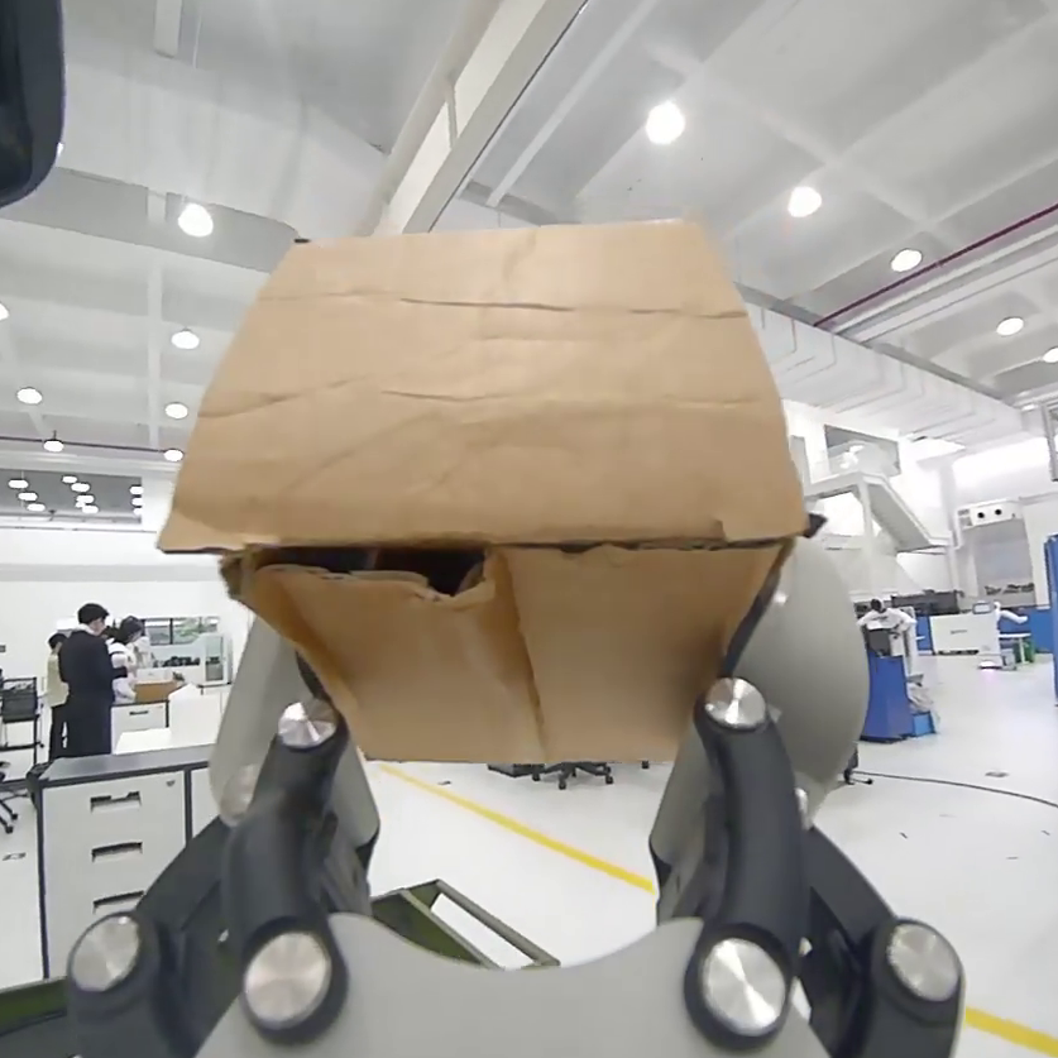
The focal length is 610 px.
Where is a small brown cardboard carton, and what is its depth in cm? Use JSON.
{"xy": [502, 473], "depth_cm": 7.5}
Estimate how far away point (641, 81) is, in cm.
355.7
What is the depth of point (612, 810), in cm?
394.2
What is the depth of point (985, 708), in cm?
518.1
